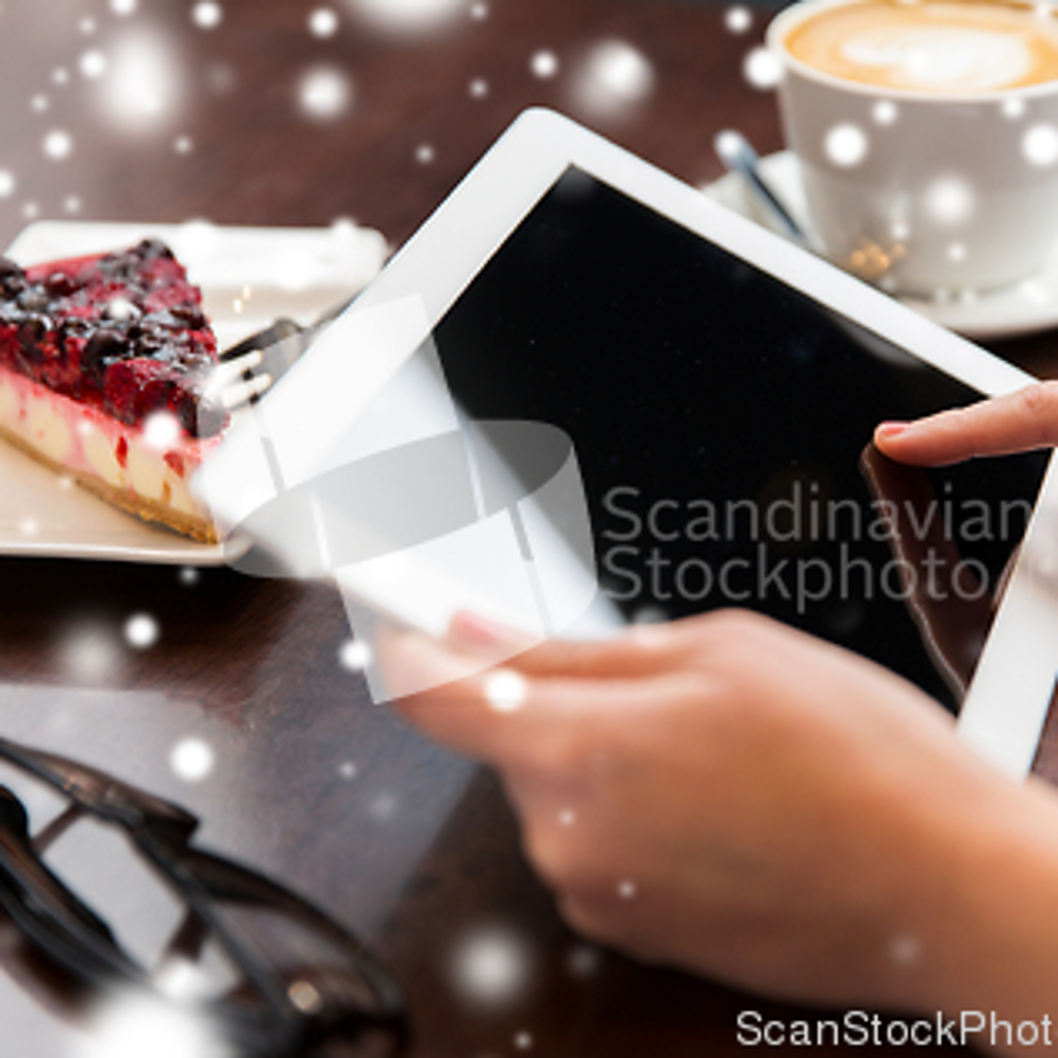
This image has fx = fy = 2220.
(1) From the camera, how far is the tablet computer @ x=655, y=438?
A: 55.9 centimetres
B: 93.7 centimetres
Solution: A
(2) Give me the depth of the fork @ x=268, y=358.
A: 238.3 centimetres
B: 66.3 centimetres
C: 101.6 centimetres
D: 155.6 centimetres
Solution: B
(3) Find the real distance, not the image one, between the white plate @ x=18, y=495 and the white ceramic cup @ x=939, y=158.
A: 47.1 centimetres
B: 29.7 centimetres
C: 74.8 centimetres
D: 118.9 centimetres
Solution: B
